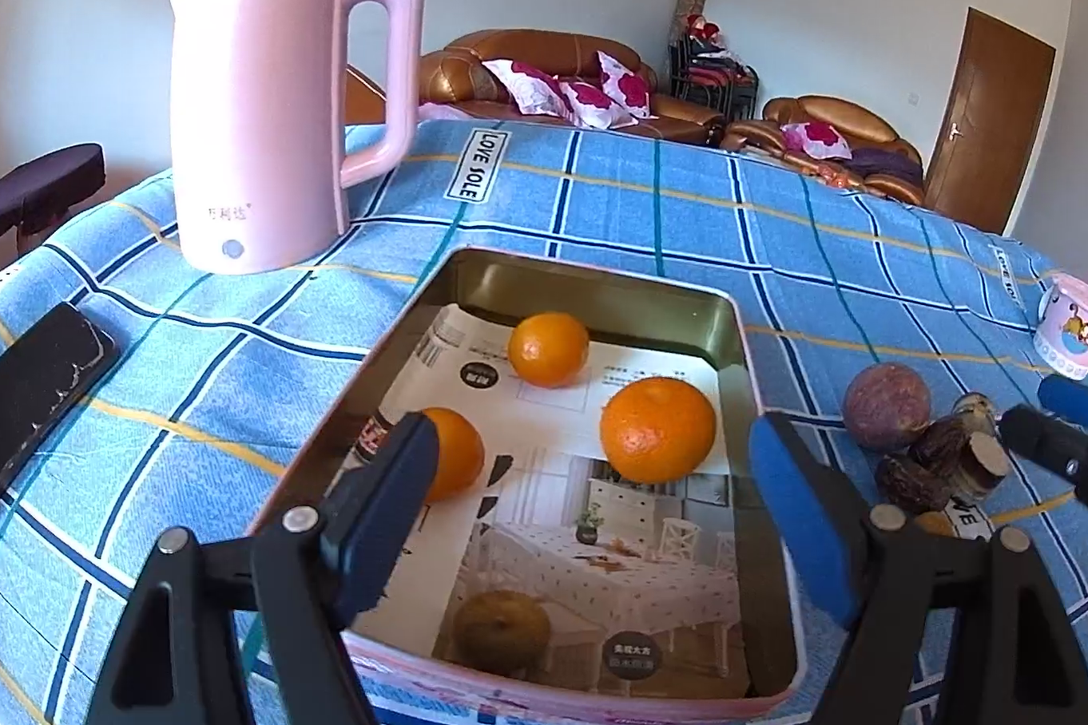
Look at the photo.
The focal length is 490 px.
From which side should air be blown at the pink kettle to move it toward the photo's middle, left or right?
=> Left
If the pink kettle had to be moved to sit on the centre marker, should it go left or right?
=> Right
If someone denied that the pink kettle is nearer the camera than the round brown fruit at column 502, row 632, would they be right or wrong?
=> Right
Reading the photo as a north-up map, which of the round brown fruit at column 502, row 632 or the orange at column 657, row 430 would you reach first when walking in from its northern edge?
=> The orange
